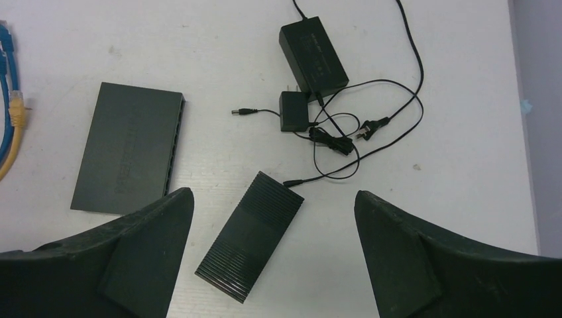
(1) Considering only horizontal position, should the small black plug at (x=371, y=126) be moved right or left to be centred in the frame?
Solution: Left.
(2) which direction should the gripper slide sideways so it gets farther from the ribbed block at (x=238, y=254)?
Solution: Right.
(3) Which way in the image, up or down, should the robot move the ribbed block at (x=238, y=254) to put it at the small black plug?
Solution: Up.
